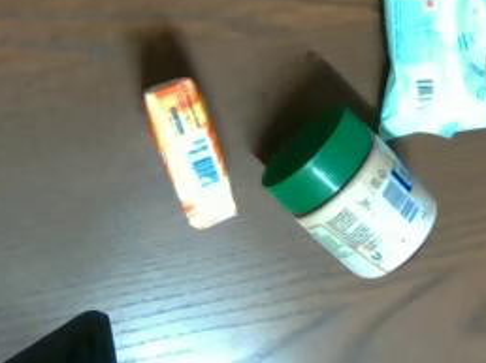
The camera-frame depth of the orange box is 304 millimetres.
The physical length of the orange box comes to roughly 74 millimetres.
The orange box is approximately 28 millimetres in width.
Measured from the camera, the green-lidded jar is 320 millimetres away.
